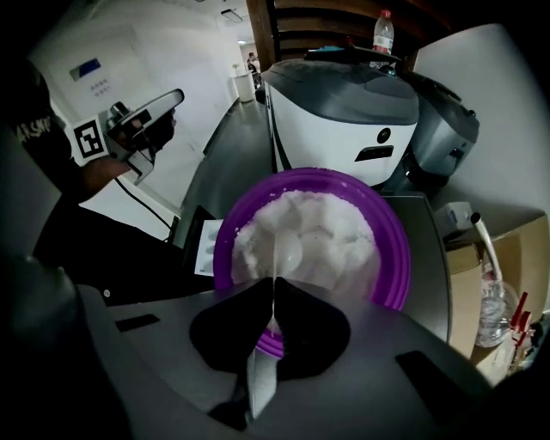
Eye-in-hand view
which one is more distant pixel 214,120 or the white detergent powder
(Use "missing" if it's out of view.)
Pixel 214,120
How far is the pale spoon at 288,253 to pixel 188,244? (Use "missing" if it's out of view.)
31.5 centimetres
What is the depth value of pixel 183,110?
134.2 centimetres
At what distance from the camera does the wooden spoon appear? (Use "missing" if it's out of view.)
missing
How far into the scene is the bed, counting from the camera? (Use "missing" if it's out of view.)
missing
